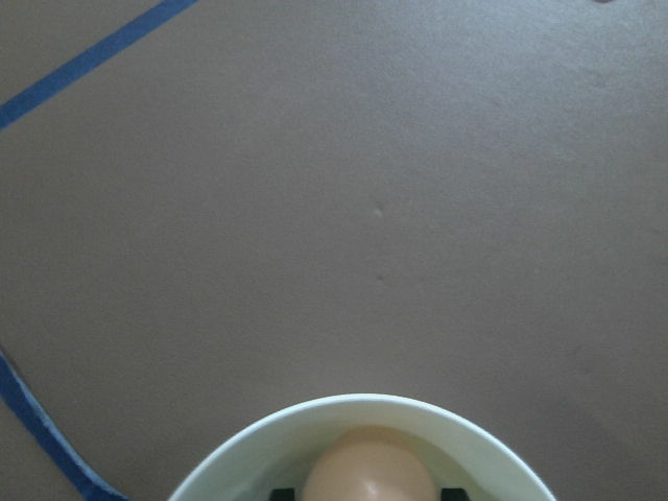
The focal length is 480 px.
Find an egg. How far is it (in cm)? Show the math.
Pixel: (370, 464)
Edge pixels: (315, 463), (423, 463)
Size in the image = 423 - 315 = 108 px
Actual size ≈ 3.3 cm
Distance from the camera = focal length * actual size / size in the image = 480 * 3.3 / 108 = 14.7 cm
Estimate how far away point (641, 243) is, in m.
0.212
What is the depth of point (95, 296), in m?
0.182
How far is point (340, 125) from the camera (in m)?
0.215
